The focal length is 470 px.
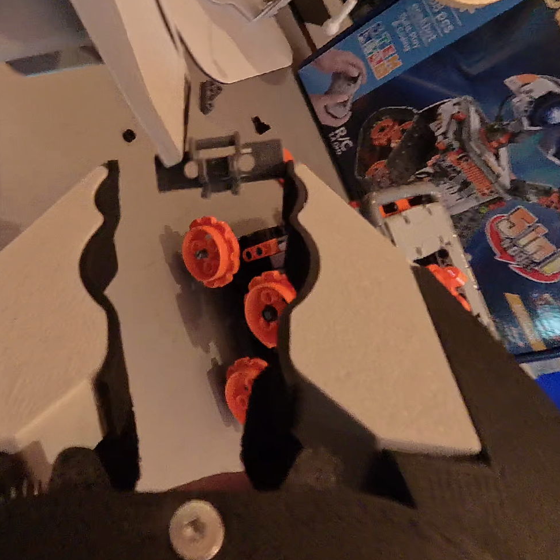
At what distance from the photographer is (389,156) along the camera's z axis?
430 mm

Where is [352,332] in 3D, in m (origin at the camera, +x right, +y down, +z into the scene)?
(0.011, 0.008, 0.083)

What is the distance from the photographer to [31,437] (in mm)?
61

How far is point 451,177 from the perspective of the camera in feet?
1.346

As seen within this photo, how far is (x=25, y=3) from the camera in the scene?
0.104 m

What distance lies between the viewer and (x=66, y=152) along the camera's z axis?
22.8 cm

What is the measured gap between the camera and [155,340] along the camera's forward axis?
9.58 inches

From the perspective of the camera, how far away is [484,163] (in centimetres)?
39.6

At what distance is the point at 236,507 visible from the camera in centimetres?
5.6

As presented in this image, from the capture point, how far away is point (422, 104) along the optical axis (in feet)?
1.334

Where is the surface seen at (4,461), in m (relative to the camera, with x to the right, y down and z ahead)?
(-0.036, 0.023, 0.059)
